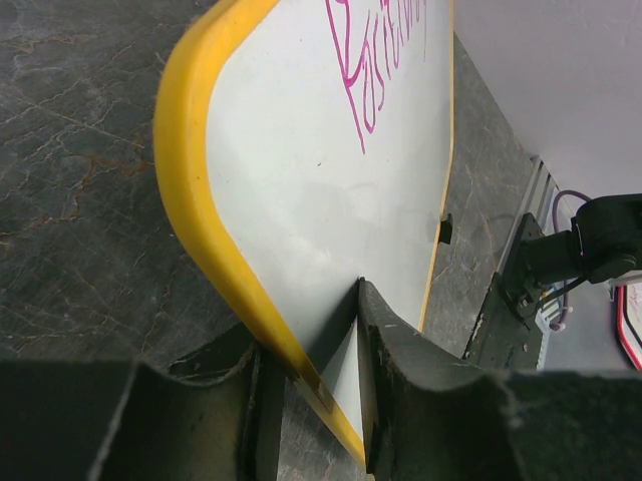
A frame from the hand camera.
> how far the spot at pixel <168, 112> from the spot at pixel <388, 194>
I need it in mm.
133 mm
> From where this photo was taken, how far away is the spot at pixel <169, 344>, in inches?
8.3 in
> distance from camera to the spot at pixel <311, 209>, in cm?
10.1 cm
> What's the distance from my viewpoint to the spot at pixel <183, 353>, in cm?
21.5 cm
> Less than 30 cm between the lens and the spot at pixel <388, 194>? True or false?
True
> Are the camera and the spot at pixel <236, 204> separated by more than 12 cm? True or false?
False
